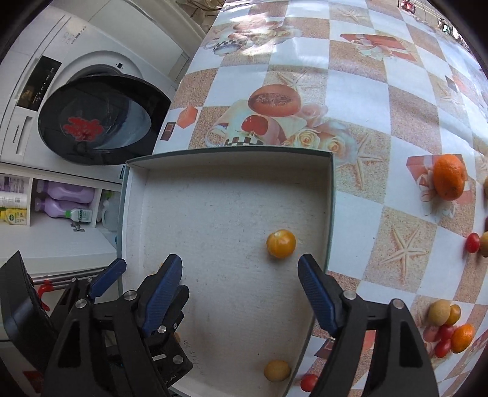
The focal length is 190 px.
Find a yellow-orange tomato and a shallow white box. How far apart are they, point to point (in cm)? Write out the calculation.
Yellow-orange tomato: pixel (281, 243), depth ≈ 13.4 cm
Shallow white box: pixel (213, 162), depth ≈ 16.5 cm
Offset across the image ≈ 8.6 cm
Depth offset = 16.5 - 13.4 = 3.1 cm
Distance = √(offset across the image² + depth offset²) = √(8.6² + 3.1²) = 9.1 cm
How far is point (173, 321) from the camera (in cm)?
11.8
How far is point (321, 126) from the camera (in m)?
0.14
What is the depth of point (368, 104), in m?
0.12
